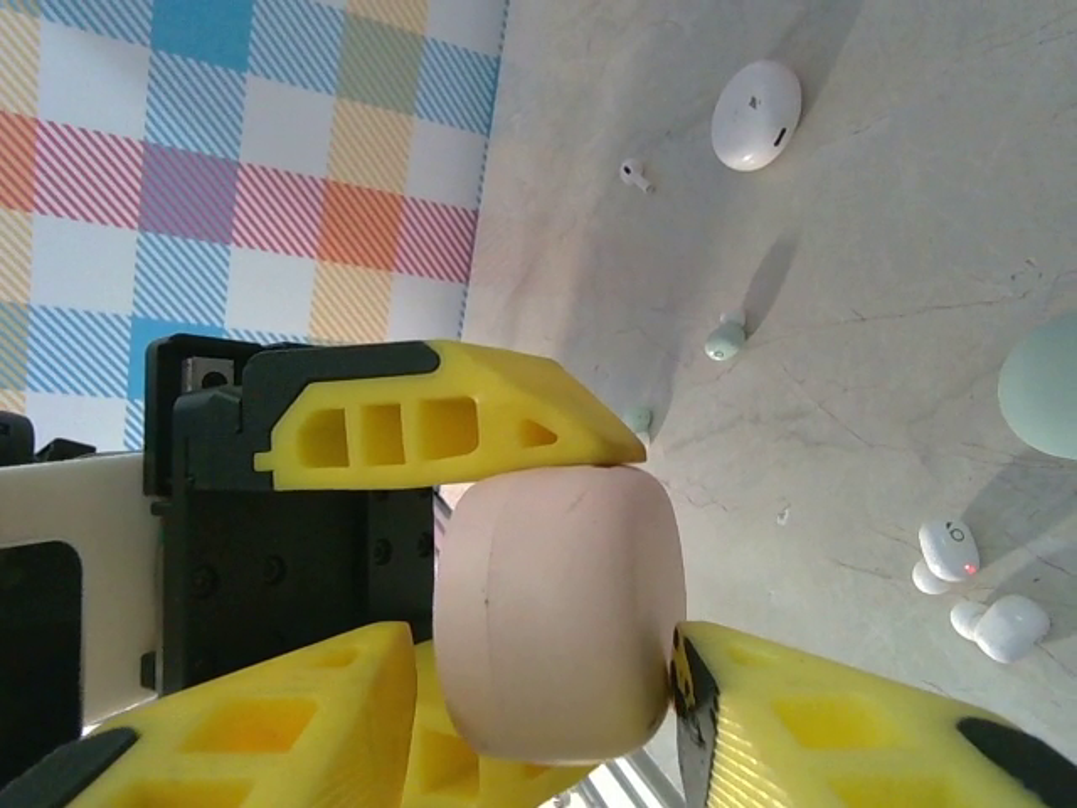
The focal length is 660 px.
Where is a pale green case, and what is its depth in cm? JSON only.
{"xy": [1044, 388], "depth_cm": 18.0}
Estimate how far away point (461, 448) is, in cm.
11.3
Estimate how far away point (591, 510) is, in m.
0.09
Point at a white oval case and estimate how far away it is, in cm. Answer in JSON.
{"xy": [758, 115], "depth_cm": 30.2}
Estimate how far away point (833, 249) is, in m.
0.28
